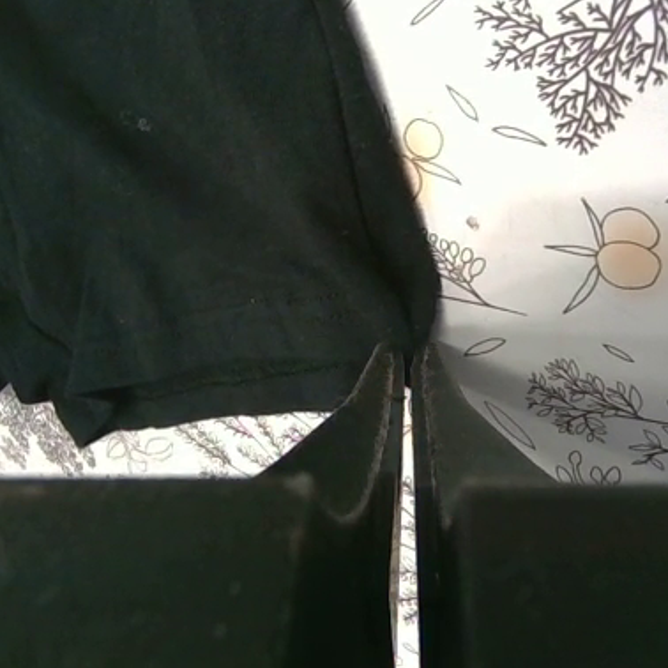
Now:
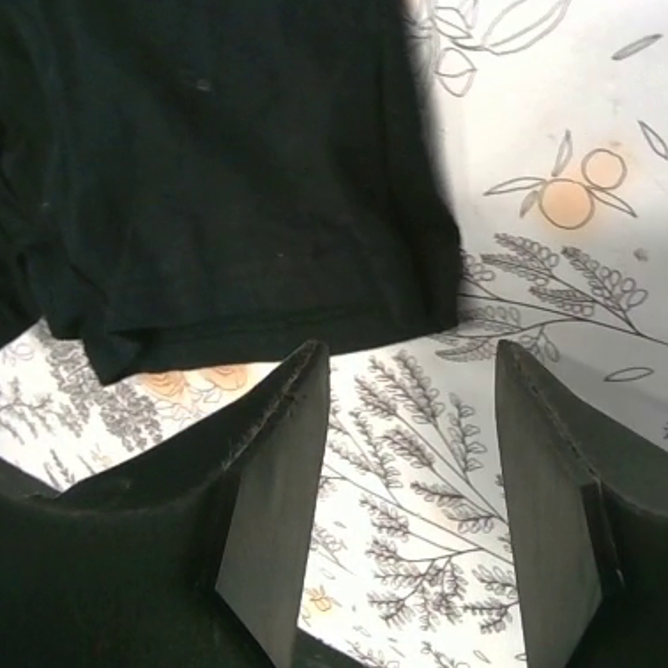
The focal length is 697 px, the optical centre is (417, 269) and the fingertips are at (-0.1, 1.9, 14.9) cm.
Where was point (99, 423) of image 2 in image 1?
[40, 453]
